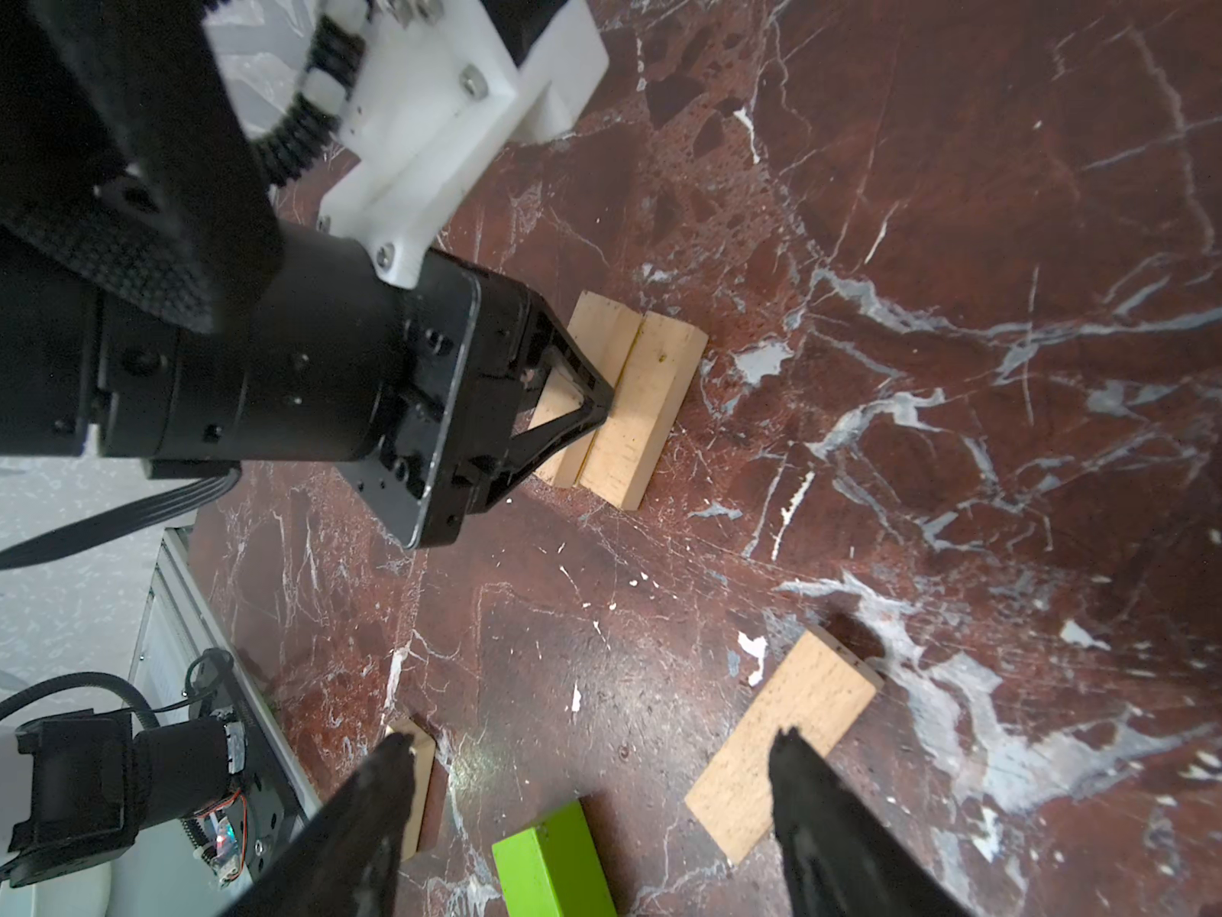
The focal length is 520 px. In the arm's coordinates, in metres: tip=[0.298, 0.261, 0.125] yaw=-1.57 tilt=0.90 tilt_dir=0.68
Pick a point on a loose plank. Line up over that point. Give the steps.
Loose plank: pixel (800, 682)
Going straight down, the gripper lands at: (767, 669)
Gap right in the picture ≈ 0.011 m
Gap up in the picture ≈ -0.003 m
Picture right, in the arm's axes = (cos(yaw), sin(yaw)) = (cos(-1.57), sin(-1.57)) = (0.001, -1.000)
Picture up, in the arm's axes = (-sin(yaw), cos(yaw)) = (1.000, 0.001)
Move = gap right × picture right + gap up × picture up = 0.011 × (0.001, -1.000) + (-0.003) × (1.000, 0.001) = (-0.003, -0.011) m
Goal = tip + move = (0.298, 0.261) + (-0.003, -0.011) = (0.295, 0.250) m
Distance to move = √((-0.003)² + (-0.011)²) = 0.011 m
Lined up before the move (within 0.02 m)? 0.011 < 0.02, so yes
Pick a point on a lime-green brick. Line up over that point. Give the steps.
Lime-green brick: pixel (553, 866)
Going straight down, the gripper lands at: (767, 669)
Gap right in the picture ≈ -0.086 m
Gap up in the picture ≈ -0.077 m
Picture right, in the arm's axes = (cos(yaw), sin(yaw)) = (cos(-1.57), sin(-1.57)) = (0.001, -1.000)
Picture up, in the arm's axes = (-sin(yaw), cos(yaw)) = (1.000, 0.001)
Move = gap right × picture right + gap up × picture up = -0.086 × (0.001, -1.000) + (-0.077) × (1.000, 0.001) = (-0.077, 0.086) m
Goal = tip + move = (0.298, 0.261) + (-0.077, 0.086) = (0.221, 0.347) m
Distance to move = √((-0.077)² + 0.086²) = 0.115 m
Lined up before the move (within 0.02 m)? 0.115 ≥ 0.02, so no
